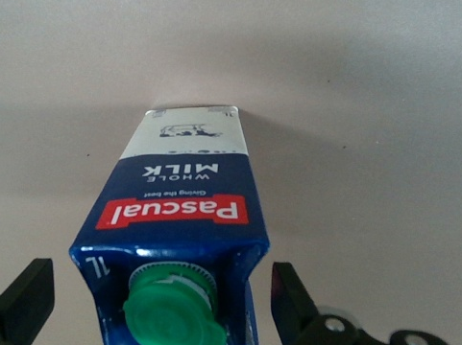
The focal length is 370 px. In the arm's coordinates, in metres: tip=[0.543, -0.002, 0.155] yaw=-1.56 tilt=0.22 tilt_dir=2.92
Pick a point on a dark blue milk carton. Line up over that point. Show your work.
Dark blue milk carton: pixel (167, 248)
Spot straight below the gripper: (163, 282)
Gap right in the image ≈ 0.007 m
Gap up in the image ≈ 0.041 m
Image right, in the arm's axes = (cos(yaw), sin(yaw)) = (cos(-1.56), sin(-1.56)) = (0.011, -1.000)
Image up, in the arm's axes = (-sin(yaw), cos(yaw)) = (1.000, 0.011)
Move = gap right × image right + gap up × image up = 0.007 × (0.011, -1.000) + 0.041 × (1.000, 0.011) = (0.041, -0.007) m
Goal = tip + move = (0.543, -0.002) + (0.041, -0.007) = (0.584, -0.009) m
Length of the move = √(0.041² + (-0.007)²) = 0.042 m
Lined up before the move (within 0.02 m)? 0.042 ≥ 0.02, so no
